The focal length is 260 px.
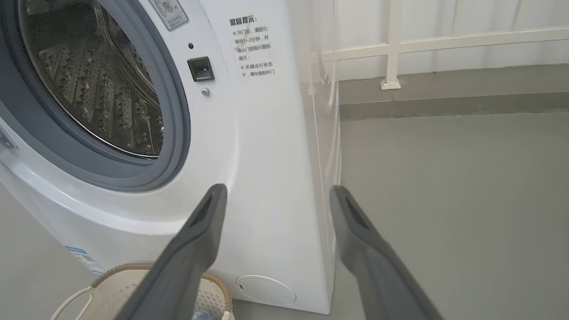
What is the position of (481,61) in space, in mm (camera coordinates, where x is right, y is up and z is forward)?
(746, 372, 999)

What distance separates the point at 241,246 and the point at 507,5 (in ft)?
3.637

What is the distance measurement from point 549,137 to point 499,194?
1.081ft

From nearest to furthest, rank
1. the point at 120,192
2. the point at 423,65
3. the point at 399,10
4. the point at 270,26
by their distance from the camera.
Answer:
the point at 270,26
the point at 120,192
the point at 399,10
the point at 423,65

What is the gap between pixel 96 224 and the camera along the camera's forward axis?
43.5cm

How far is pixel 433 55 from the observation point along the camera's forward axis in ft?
3.329

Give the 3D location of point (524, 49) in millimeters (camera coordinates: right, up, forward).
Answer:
(867, 399, 942)

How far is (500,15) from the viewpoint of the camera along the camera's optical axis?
859 mm

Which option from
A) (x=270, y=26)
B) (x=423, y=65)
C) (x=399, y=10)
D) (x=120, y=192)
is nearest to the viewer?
(x=270, y=26)

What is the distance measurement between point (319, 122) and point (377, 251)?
0.761 feet

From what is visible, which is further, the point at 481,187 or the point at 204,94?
the point at 481,187

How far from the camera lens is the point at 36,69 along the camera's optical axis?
0.362m

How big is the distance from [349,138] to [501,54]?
2.146 feet

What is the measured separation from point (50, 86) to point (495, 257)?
2.783ft

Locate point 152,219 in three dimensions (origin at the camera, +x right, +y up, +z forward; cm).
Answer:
(-21.4, -9.6, 41.3)

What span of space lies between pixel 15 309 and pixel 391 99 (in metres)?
1.255

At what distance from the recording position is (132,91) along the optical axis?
598mm

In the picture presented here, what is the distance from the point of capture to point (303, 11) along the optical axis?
0.668 feet

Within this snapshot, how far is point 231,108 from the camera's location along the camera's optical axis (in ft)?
0.827

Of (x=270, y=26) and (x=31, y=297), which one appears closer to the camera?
(x=270, y=26)

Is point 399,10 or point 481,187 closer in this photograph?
point 481,187

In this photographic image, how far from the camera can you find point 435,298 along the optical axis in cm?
46.7

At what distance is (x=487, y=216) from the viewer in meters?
0.590
